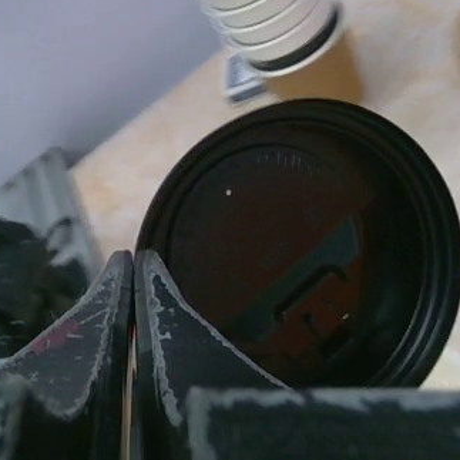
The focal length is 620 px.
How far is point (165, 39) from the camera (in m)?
0.74
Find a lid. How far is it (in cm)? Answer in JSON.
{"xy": [301, 231], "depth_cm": 16.8}
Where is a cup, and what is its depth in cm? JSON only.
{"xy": [318, 74], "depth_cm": 46.8}
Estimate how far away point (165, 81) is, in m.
0.77
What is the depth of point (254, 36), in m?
0.45
